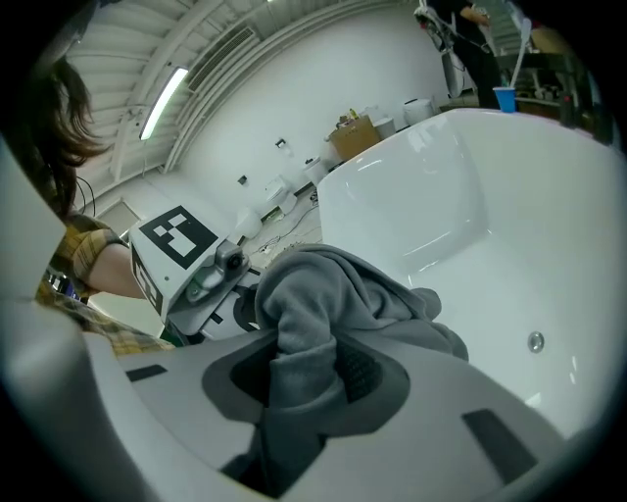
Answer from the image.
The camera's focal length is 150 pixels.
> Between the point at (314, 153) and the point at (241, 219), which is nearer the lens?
point at (314, 153)
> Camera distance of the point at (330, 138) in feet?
6.8
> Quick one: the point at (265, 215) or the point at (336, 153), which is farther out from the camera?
point at (265, 215)
